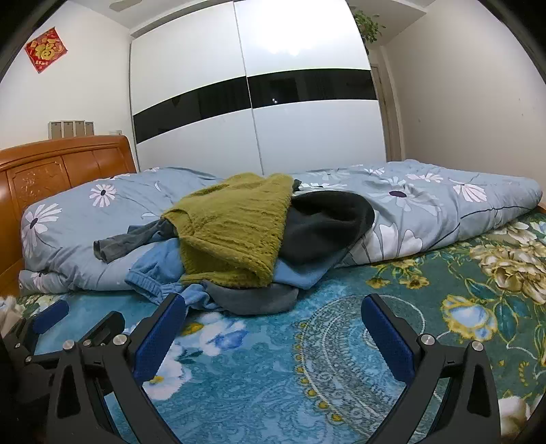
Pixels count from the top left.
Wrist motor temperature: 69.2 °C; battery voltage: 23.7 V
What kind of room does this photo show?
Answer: It shows a bedroom.
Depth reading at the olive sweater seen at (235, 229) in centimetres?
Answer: 28.2
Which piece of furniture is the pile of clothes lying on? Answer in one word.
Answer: Bed
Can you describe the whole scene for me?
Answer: A pile of clothes, with an olive-coloured garment on top, lies on a bed with blue floral bedding. A bunched-up grey-blue duvet with white daisies stretches behind the pile, and a tall white wardrobe with a dark band stands against the wall. Black gripper fingers with blue pads show at the bottom of the view.
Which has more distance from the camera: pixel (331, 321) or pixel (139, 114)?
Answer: pixel (139, 114)
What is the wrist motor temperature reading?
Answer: 69.2 °C
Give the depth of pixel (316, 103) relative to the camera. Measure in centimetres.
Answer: 134.0
